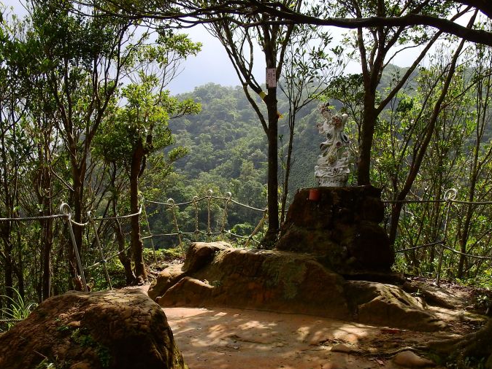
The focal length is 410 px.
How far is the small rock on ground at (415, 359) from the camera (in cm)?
335.0
